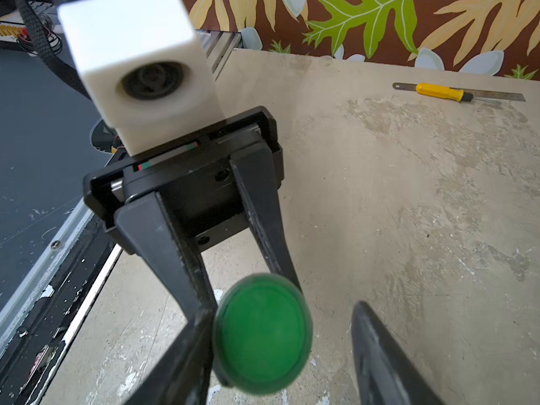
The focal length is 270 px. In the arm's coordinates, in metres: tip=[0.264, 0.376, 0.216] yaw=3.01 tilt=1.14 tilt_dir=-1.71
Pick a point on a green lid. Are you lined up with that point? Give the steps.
Green lid: at (263, 324)
Where the gripper would land if lowered straight down: (283, 318)
Offset right in the picture ≈ -0.007 m
Offset up in the picture ≈ -0.003 m
Picture right, in the arm's axes = (cos(yaw), sin(yaw)) = (cos(3.01), sin(3.01)) = (-0.991, 0.131)
Picture up, in the arm's axes = (-sin(yaw), cos(yaw)) = (-0.131, -0.991)
Move = offset right · picture right + offset up · picture up = -0.007 · (-0.991, 0.131) + (-0.003) · (-0.131, -0.991) = (0.007, 0.002) m
Goal = tip + move = (0.264, 0.376) + (0.007, 0.002) = (0.271, 0.378) m
Distance to move = √(0.007² + 0.002²) = 0.007 m
Lined up (within 0.02 m)? 0.007 < 0.02, so yes
